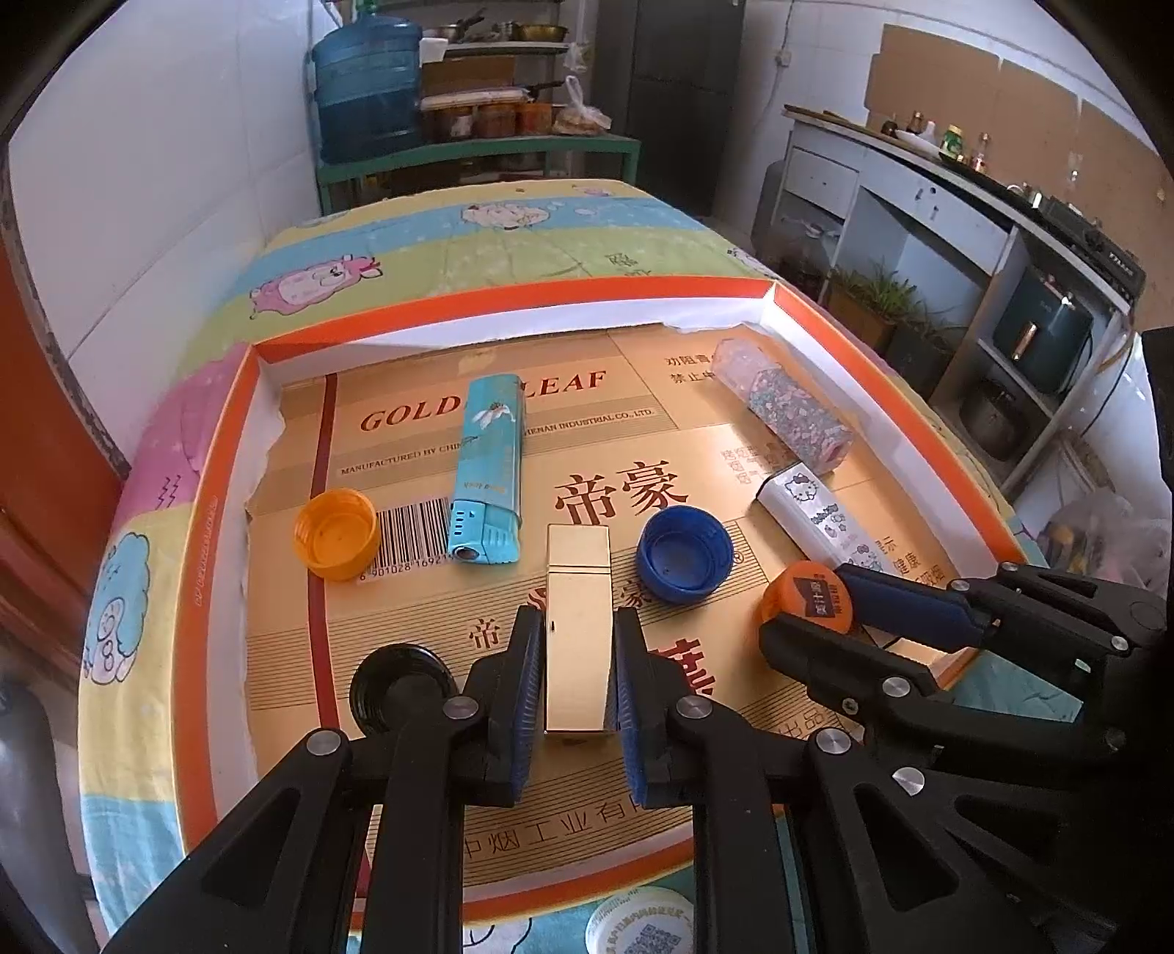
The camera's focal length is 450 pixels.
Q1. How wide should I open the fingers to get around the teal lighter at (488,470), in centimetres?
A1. 2.2 centimetres

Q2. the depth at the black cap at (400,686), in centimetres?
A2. 10.6 centimetres

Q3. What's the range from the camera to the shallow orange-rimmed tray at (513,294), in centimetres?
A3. 20.5 centimetres

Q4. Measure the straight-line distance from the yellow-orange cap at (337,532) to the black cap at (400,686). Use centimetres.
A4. 5.8 centimetres

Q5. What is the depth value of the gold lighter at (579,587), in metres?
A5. 0.121 metres

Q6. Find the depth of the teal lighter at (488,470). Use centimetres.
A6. 14.9 centimetres

